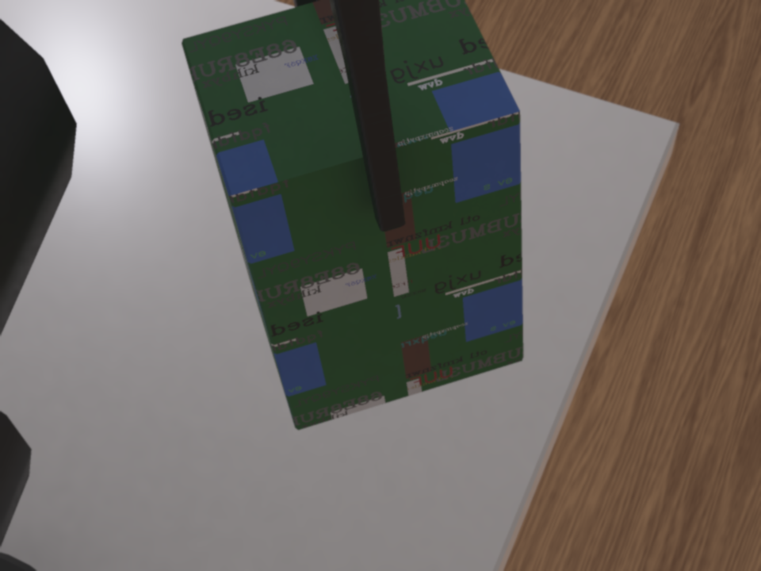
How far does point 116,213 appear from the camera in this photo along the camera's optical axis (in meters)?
0.758

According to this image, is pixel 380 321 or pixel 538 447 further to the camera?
pixel 538 447

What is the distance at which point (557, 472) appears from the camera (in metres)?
1.667

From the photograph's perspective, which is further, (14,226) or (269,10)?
(269,10)

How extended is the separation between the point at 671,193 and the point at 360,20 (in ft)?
5.471

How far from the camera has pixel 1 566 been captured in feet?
1.953

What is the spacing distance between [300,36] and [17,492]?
20.7cm

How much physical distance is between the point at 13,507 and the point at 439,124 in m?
0.230

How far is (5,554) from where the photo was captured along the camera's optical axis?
0.602m

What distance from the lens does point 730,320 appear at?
5.918 ft

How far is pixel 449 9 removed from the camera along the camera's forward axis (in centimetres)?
38.8

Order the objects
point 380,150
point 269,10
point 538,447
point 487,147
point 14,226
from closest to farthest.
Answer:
point 14,226, point 380,150, point 487,147, point 538,447, point 269,10

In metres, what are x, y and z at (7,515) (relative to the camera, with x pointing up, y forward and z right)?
(-0.081, 0.488, -0.130)

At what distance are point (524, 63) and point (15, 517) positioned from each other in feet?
5.077

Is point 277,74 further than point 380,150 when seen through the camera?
Yes

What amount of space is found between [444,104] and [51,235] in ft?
1.402

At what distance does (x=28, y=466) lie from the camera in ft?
1.645

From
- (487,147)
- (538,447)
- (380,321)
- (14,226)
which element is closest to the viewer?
(14,226)

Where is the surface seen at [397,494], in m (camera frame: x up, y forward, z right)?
(-0.099, 0.658, 0.008)

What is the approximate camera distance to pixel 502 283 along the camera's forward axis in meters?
0.424

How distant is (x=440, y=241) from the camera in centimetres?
39.8

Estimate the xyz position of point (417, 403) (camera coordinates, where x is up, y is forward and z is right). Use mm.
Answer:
(-58, 688, 18)

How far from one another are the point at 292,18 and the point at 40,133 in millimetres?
91
